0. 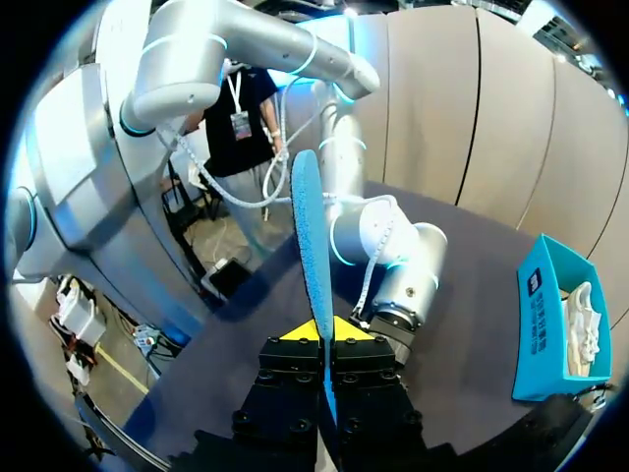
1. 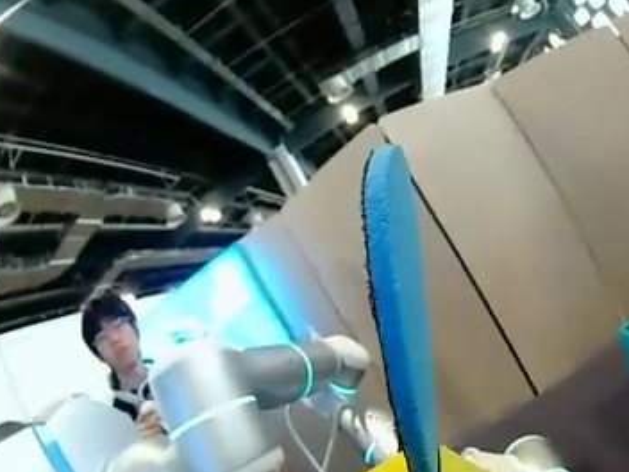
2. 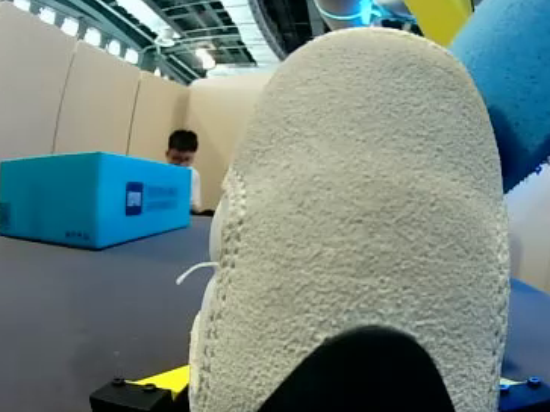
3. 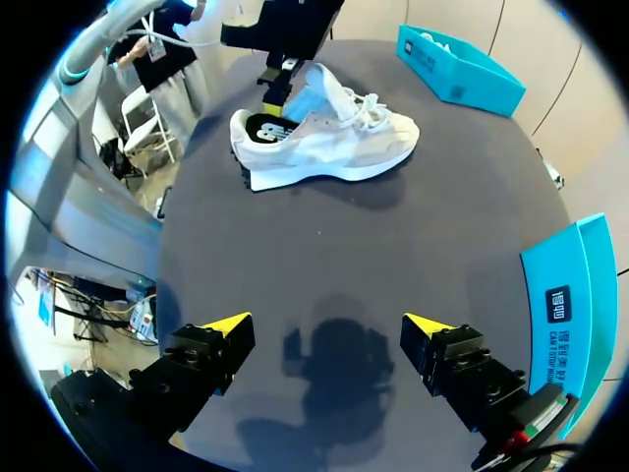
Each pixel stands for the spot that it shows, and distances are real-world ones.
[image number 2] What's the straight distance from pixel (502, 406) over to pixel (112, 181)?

Somewhere around 51.1cm.

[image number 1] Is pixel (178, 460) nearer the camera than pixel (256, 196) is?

yes

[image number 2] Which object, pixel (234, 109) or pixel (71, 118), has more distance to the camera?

Pixel (234, 109) is further.

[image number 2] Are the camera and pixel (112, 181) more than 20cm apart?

yes

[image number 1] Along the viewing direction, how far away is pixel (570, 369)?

I'd say 146.0cm.

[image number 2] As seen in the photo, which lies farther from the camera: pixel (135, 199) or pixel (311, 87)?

Pixel (135, 199).

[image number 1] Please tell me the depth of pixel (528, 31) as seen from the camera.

471.0cm.

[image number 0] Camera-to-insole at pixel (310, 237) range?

Its depth is about 8.1cm.

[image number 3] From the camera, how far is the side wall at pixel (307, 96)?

Somewhere near 24.1cm.

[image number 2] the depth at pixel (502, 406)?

Maybe 5.9cm.

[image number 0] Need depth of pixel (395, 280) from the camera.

The camera is 31.2cm from pixel (395, 280).

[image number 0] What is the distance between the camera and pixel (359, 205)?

About 33.9cm from the camera.

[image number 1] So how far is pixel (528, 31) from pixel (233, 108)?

Just about 466.5cm.

